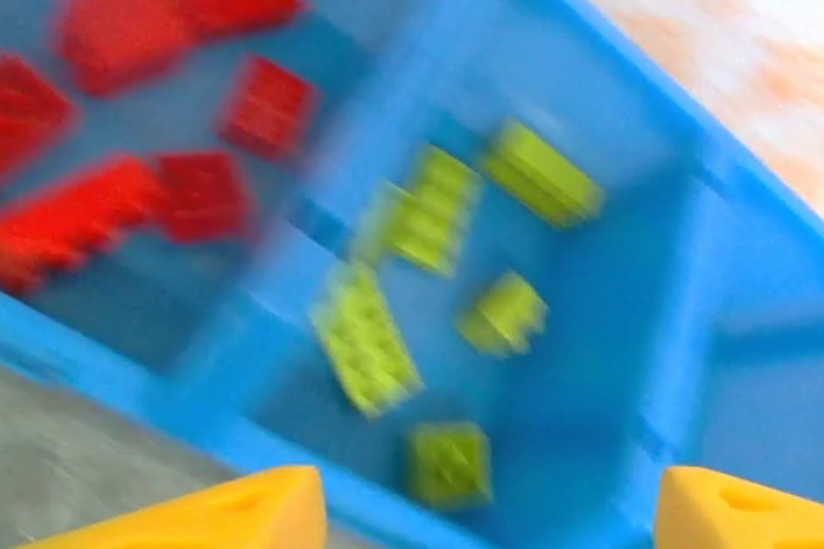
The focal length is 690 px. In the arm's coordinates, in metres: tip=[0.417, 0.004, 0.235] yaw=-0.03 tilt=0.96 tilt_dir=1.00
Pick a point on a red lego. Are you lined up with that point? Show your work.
Red lego: at (206, 206)
Where the gripper would land if lowered vertically: (157, 487)
Gap right in the picture ≈ 0.001 m
Gap up in the picture ≈ 0.112 m
Picture right, in the arm's axes = (cos(yaw), sin(yaw)) = (cos(-0.03), sin(-0.03)) = (1.000, -0.030)
Picture up, in the arm's axes = (-sin(yaw), cos(yaw)) = (0.030, 1.000)
Move = gap right × picture right + gap up × picture up = 0.001 × (1.000, -0.030) + 0.112 × (0.030, 1.000) = (0.004, 0.112) m
New position = tip + move = (0.417, 0.004) + (0.004, 0.112) = (0.421, 0.116) m
Distance to move = √(0.004² + 0.112²) = 0.112 m
Lined up (within 0.02 m)? 0.112 ≥ 0.02, so no
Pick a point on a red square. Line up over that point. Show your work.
Red square: at (125, 32)
Where the gripper would land if lowered vertically: (157, 487)
Gap right in the picture ≈ -0.042 m
Gap up in the picture ≈ 0.174 m
Picture right, in the arm's axes = (cos(yaw), sin(yaw)) = (cos(-0.03), sin(-0.03)) = (1.000, -0.030)
Picture up, in the arm's axes = (-sin(yaw), cos(yaw)) = (0.030, 1.000)
Move = gap right × picture right + gap up × picture up = -0.042 × (1.000, -0.030) + 0.174 × (0.030, 1.000) = (-0.037, 0.175) m
New position = tip + move = (0.417, 0.004) + (-0.037, 0.175) = (0.380, 0.179) m
Distance to move = √((-0.037)² + 0.175²) = 0.179 m
Already lined up (within 0.02 m)? 0.179 ≥ 0.02, so no
